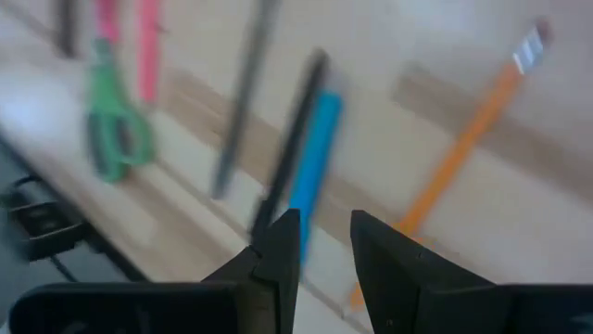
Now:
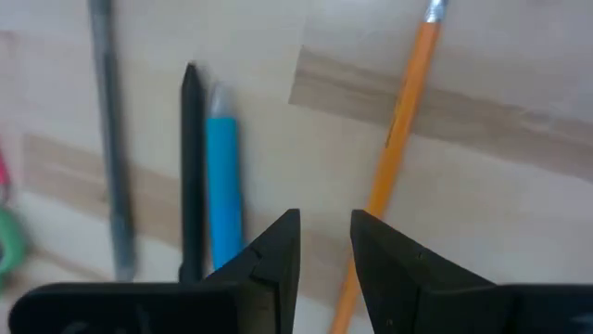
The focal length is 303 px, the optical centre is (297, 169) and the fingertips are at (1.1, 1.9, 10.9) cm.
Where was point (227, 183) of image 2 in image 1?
[321, 143]
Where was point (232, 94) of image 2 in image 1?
[345, 80]
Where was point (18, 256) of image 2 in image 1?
[143, 156]
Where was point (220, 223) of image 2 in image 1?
[306, 172]
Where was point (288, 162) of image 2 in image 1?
[371, 143]
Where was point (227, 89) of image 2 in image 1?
[343, 75]
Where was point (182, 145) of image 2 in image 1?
[293, 106]
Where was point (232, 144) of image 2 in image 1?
[334, 116]
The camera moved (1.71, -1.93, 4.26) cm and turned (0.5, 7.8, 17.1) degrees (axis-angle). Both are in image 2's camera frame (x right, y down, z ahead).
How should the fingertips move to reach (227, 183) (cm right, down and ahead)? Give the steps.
Same point in image 1: (321, 143)
Lens distortion: small
Corrected for the turn = (321, 143) rotated by (-0.5, -7.8, -17.1) degrees = (272, 146)
Shift in x = 272 - 227 = 45 px
Pixels from centre = 272 - 297 = -25 px
Depth = (focal length · move right - pixels from centre · move ahead) / shift = (303 · 1.71 - (-25) · 4.26) / 45 = (518.13 - (-106.5)) / 45 = 624.63 / 45 = 13.9 cm
Right of the camera = (x - centre x) · depth / focal length = (227 - 297) · 13.9 / 303 = -3.2 cm
Down from the camera = (y - centre y) · depth / focal length = (183 - 169) · 13.9 / 303 = 0.6 cm
Offset = (right, down, depth) - fingertips = (-3.2, 0.6, 13.9) - (1.1, 1.9, 10.9) = (-4.3, -1.3, 3.0) cm
Between the fingers? no
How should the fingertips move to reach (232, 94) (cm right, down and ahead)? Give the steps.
Same point in image 1: (345, 80)
Lens distortion: small
Corrected for the turn = (345, 80) rotated by (-0.5, -7.8, -17.1) degrees = (276, 79)
Shift in x = 276 - 232 = 44 px
Pixels from centre = 276 - 297 = -21 px
Depth = (focal length · move right - pixels from centre · move ahead) / shift = (303 · 1.71 - (-21) · 4.26) / 44 = (518.13 - (-89.46)) / 44 = 607.59 / 44 = 13.8 cm
Right of the camera = (x - centre x) · depth / focal length = (232 - 297) · 13.8 / 303 = -3.0 cm
Down from the camera = (y - centre y) · depth / focal length = (94 - 169) · 13.8 / 303 = -3.4 cm
Offset = (right, down, depth) - fingertips = (-3.0, -3.4, 13.8) - (1.1, 1.9, 10.9) = (-4.1, -5.3, 2.9) cm
Between the fingers? no
